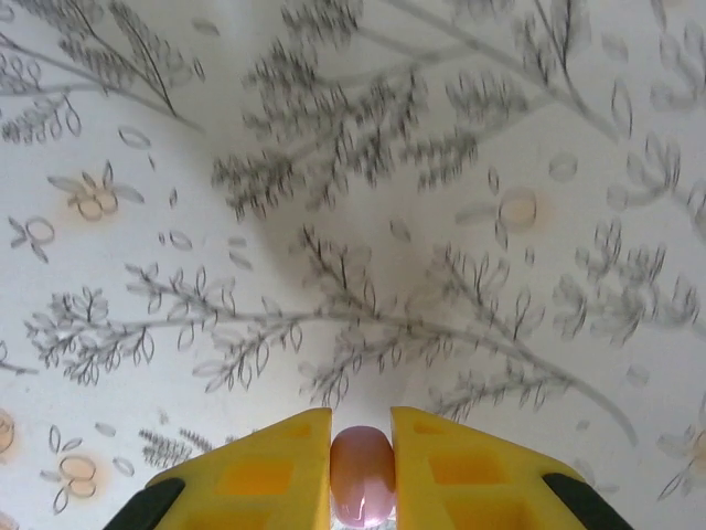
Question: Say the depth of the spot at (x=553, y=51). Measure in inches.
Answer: About 4 inches.

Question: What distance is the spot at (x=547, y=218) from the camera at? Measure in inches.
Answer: About 4 inches.

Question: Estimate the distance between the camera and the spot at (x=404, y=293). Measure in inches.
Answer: About 4 inches.

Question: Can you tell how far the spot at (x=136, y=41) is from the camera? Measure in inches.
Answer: About 3 inches.

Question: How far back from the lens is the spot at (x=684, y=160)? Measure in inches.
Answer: About 4 inches.

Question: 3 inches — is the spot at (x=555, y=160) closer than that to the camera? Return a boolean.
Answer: False

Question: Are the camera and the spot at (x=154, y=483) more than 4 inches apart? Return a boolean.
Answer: False

